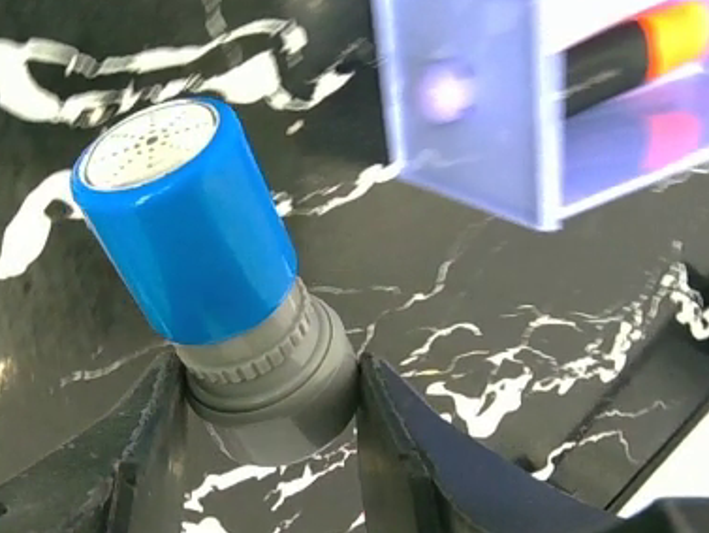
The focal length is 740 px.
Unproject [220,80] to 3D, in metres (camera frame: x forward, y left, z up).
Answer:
(0.234, 0.043, 0.060)

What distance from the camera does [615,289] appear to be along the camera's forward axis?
1.200ft

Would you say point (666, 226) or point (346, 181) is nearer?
point (346, 181)

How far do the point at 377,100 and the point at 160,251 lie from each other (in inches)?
6.89

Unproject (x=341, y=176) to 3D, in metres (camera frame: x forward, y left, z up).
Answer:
(0.267, 0.005, 0.033)

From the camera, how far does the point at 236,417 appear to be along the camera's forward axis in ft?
0.421

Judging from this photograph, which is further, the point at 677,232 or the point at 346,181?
the point at 677,232

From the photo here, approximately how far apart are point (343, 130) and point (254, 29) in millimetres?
48

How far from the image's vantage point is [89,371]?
0.236 m

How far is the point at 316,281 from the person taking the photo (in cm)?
27.4

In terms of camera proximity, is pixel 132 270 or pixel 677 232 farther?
pixel 677 232

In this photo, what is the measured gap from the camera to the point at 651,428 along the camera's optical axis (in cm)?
41.5

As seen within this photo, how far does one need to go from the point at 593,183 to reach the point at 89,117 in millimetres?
161

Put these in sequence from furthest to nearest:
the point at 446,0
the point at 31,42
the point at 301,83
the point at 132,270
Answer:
the point at 301,83
the point at 446,0
the point at 31,42
the point at 132,270

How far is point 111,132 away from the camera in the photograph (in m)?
0.112

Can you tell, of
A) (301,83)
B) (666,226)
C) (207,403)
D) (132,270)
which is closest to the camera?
(132,270)

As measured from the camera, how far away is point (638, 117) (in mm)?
300

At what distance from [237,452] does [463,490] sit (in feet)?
0.218

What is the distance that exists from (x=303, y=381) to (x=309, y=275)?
0.144 metres

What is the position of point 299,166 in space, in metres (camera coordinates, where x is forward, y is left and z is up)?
(0.257, 0.019, 0.035)

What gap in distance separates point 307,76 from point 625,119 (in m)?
0.131

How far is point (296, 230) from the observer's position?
0.263 m

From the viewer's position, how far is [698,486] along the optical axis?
1.255ft
